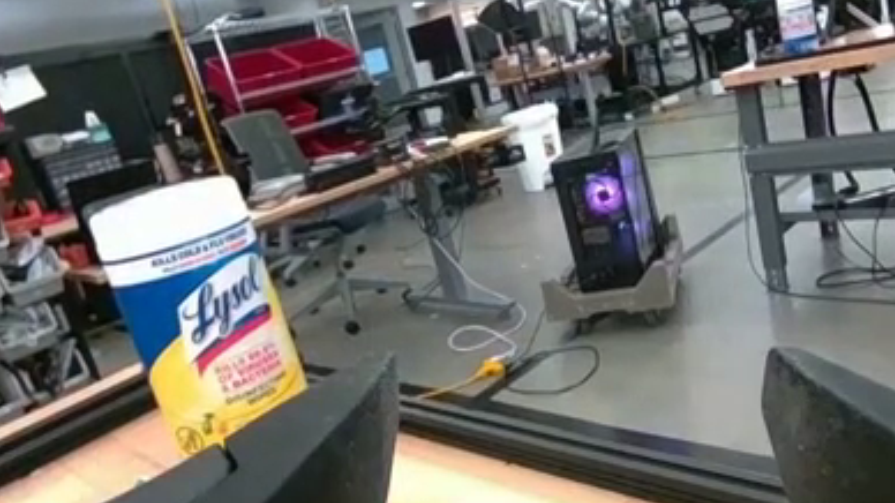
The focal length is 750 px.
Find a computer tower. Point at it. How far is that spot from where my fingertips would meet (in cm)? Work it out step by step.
Where the fingertips would meet: at (580, 380), depth ≈ 10.9 cm
Computer tower: at (603, 185), depth ≈ 250.7 cm
Forward = object depth − fingertip depth = 250.7 − 10.9 = 239.8 cm
Right of the fingertips ≈ 30.8 cm
Down from the fingertips ≈ -23.9 cm
Distance = √(forward² + right² + down²) = √(239.8² + 30.8² + (-23.9)²) = 242.9 cm
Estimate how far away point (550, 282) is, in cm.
272.4
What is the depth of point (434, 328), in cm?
310.8
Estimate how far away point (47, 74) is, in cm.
413.5
